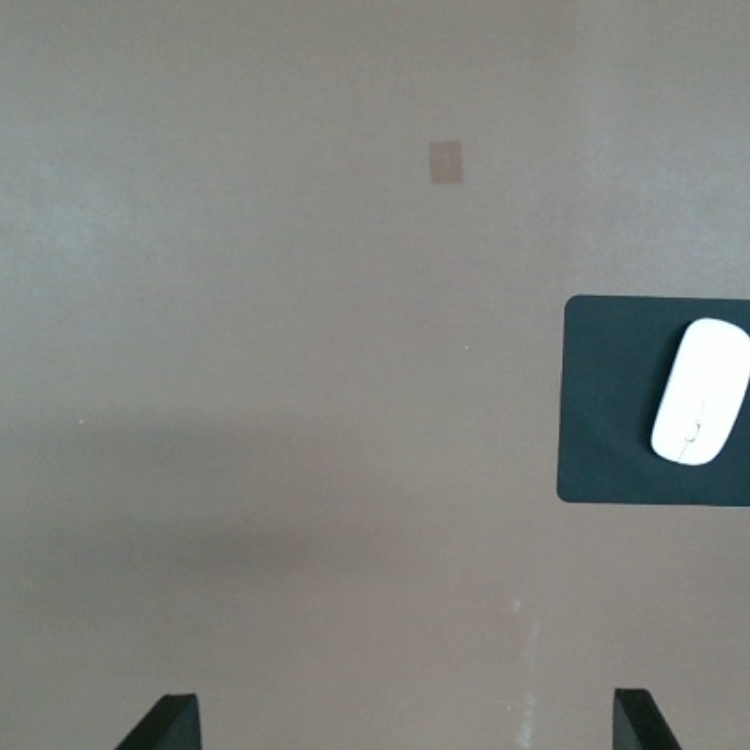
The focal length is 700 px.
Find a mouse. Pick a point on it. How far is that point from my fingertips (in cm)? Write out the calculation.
Where the fingertips would meet: at (410, 704), depth ≈ 16.4 cm
Mouse: at (700, 390), depth ≈ 52.1 cm
Forward = object depth - fingertip depth = 52.1 - 16.4 = 35.7 cm
Right of the fingertips ≈ 19.4 cm
Down from the fingertips ≈ -10.0 cm
Total distance = √(forward² + right² + down²) = √(35.7² + 19.4² + (-10.0)²) = 41.8 cm
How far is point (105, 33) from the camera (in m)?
0.501
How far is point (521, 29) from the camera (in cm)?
50.1
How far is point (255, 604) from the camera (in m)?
0.574
